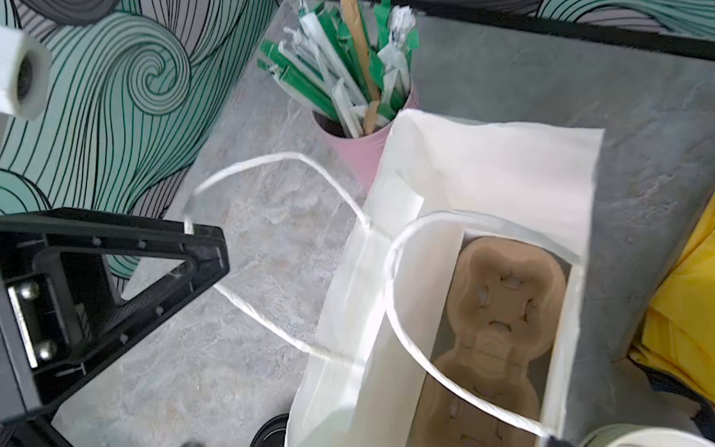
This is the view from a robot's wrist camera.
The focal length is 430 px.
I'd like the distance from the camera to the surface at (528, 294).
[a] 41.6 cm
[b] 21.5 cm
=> a
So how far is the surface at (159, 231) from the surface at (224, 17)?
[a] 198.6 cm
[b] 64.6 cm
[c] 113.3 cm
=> b
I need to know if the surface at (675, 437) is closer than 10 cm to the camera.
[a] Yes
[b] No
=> b
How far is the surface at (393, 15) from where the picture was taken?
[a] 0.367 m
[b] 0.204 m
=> a
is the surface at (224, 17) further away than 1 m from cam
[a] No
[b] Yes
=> a
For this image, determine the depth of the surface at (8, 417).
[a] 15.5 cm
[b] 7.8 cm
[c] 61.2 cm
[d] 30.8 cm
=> a
